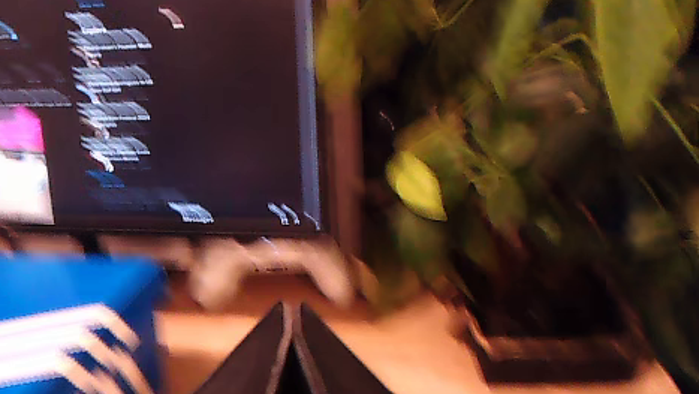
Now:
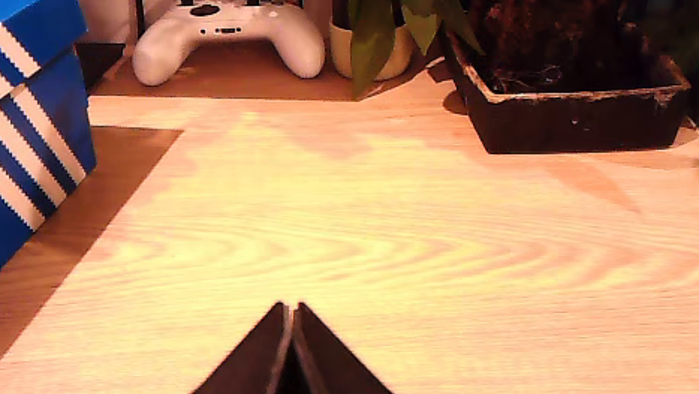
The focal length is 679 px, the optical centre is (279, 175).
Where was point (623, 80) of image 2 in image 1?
[592, 321]
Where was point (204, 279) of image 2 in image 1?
out of view
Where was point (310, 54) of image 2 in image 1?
[341, 286]
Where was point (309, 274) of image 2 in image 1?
out of view
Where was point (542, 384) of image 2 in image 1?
out of view
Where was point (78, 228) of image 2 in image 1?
out of view
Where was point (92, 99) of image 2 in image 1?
[164, 325]
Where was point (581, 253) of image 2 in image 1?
out of view
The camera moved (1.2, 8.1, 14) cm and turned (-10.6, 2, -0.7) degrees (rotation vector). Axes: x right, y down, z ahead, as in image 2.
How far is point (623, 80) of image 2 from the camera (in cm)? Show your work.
In image 1: (592, 321)
Lens distortion: small
Without the rotation = (592, 321) rotated by (10.6, -2, 0.7) degrees = (556, 195)
Disparity in y = 195 - 80 = 115 px
Pixels from centre = 195 - 175 = 20 px
Depth = (focal length × move down - pixels from centre × move ahead) / disparity = (679 × 8.1 - 20 × 14) / 115 = (5499.9 - 280) / 115 = 5219.9 / 115 = 45.4 cm
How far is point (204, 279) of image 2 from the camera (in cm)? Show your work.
In image 1: out of view, so can't triangulate
Depth ≈ 34.6 cm
